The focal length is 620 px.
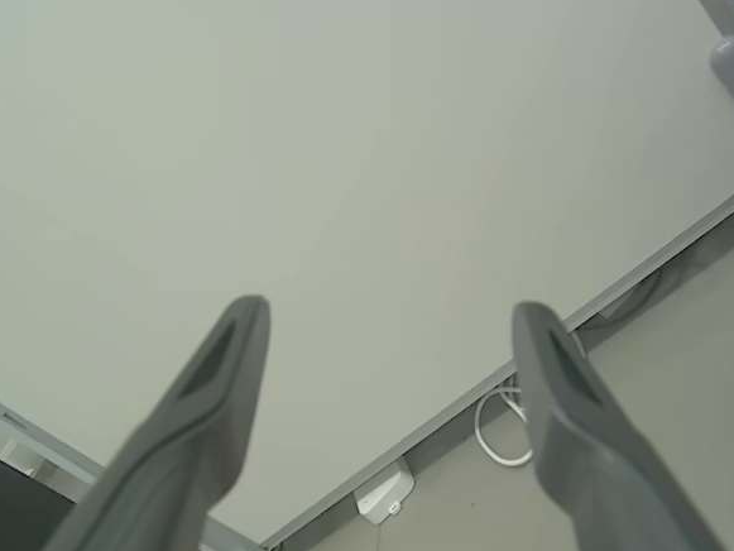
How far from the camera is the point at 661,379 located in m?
0.715

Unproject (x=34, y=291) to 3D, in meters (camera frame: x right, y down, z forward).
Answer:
(-0.413, 0.020, 0.779)

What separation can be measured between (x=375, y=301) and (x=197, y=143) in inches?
11.05

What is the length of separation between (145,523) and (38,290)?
0.807 meters

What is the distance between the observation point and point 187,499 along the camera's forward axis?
0.076m

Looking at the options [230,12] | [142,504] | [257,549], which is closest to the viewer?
[142,504]

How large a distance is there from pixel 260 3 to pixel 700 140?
1.627 ft

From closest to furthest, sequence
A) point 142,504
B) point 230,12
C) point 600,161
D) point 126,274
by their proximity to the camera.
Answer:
point 142,504, point 230,12, point 600,161, point 126,274

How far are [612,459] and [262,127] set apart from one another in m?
0.648

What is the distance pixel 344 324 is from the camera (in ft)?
2.620

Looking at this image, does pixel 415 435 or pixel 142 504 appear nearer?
pixel 142 504

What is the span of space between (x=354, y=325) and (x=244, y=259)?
16.2 centimetres

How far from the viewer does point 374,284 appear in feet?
2.524

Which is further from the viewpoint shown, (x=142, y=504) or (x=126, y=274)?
(x=126, y=274)

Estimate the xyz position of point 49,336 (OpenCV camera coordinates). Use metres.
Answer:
(-0.413, 0.080, 0.814)

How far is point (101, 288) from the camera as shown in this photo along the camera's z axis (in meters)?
0.776

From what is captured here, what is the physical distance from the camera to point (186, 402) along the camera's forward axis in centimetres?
8.6

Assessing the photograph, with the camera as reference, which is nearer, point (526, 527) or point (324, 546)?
point (526, 527)

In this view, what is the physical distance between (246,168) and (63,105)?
0.199 meters

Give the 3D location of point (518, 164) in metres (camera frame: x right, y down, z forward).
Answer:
(0.170, -0.125, 0.691)

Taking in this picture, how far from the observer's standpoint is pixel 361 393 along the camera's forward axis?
2.800 feet

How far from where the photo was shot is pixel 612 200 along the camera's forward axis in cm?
71.1

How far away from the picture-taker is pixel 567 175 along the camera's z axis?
0.696 m
